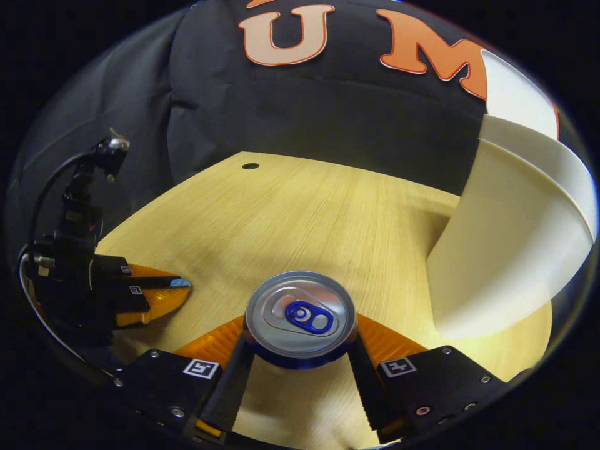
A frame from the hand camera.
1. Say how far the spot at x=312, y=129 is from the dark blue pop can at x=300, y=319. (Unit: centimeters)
60.3
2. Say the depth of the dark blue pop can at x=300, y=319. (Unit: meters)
0.103
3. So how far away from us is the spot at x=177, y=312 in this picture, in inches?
7.9
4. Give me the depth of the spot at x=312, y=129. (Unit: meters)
0.558
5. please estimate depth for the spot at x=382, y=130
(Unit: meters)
0.476
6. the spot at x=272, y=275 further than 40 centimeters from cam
no
